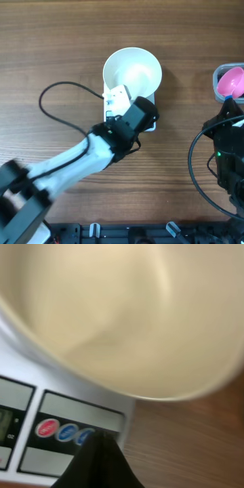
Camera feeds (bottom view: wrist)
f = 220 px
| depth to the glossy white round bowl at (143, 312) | 6.5 inches. |
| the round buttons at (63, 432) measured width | 0.5 inches. |
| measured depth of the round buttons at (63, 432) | 6.0 inches. |
